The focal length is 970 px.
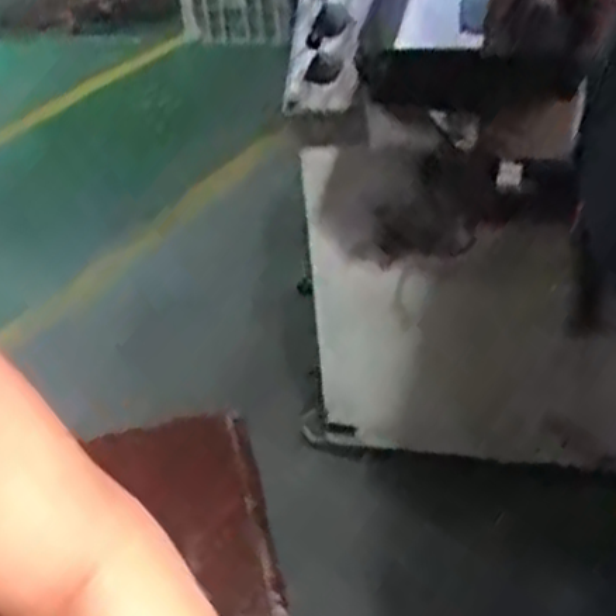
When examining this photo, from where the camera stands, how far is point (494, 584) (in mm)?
1448

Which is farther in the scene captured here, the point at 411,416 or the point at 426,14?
the point at 411,416

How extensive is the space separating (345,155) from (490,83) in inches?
13.15

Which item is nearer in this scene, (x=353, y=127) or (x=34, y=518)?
(x=34, y=518)

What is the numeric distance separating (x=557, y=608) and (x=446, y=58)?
30.17 inches

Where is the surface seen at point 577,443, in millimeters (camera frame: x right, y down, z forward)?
(345, 174, 1252)

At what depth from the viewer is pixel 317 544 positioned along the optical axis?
195.5cm

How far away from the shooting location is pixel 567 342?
1.179 m

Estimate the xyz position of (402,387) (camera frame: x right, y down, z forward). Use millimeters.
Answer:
(146, 122, 1493)

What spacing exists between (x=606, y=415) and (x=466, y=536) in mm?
394

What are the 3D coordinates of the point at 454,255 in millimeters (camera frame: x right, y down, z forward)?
(196, -70, 1309)

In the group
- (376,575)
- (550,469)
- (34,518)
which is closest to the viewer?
(34,518)

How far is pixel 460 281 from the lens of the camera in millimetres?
1318

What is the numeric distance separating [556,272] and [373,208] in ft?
1.123

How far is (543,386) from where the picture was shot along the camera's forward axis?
4.108 ft

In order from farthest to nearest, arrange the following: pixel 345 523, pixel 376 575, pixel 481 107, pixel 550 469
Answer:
pixel 345 523 > pixel 376 575 > pixel 550 469 > pixel 481 107

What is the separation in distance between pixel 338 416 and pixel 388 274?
30.3cm

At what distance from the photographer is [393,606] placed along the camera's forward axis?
160.6cm

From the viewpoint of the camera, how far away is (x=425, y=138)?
4.068ft

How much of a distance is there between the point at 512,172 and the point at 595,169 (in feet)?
0.539

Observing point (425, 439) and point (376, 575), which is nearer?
point (425, 439)

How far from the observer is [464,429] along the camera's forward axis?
141.9cm

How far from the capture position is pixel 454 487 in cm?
152.0
